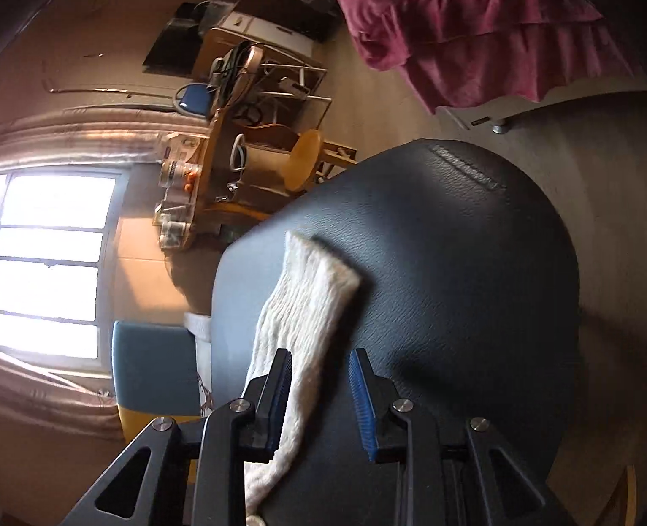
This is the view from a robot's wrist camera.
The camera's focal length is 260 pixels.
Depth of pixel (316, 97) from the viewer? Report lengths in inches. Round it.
About 47 inches.
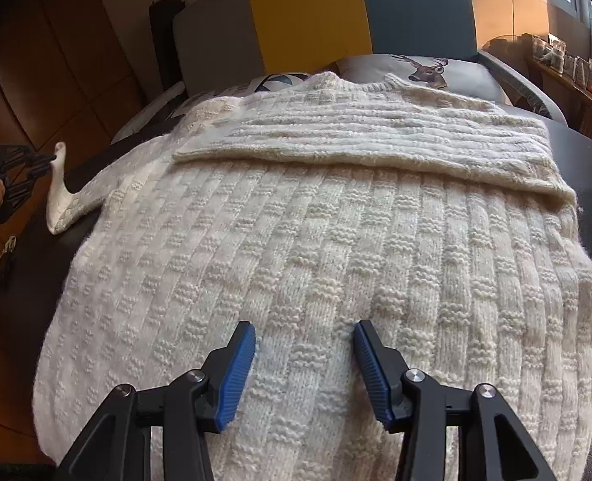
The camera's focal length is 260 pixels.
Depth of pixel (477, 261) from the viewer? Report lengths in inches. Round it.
About 5 inches.
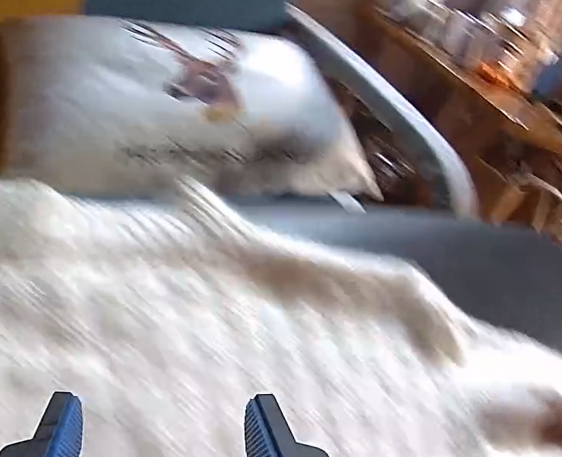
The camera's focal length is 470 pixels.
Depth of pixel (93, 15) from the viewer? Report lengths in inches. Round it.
About 24 inches.
